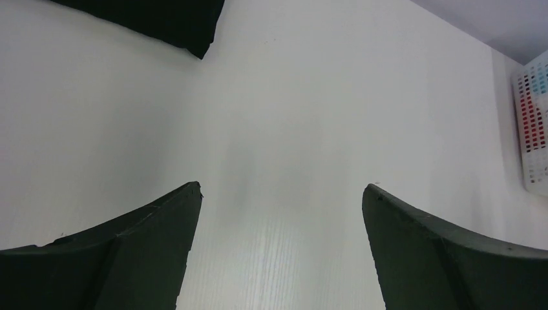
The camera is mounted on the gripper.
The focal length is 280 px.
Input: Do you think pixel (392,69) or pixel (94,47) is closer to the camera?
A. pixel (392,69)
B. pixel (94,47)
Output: B.
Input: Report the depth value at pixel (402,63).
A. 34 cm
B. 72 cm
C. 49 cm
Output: C.
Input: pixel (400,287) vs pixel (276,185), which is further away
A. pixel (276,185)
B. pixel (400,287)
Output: A.
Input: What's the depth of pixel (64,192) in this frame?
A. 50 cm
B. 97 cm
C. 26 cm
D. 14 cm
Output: C.
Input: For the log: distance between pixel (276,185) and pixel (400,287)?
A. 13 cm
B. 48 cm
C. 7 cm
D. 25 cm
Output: D.
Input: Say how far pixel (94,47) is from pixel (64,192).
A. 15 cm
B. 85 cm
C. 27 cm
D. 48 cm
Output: A.
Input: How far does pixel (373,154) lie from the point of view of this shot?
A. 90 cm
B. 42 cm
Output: B.
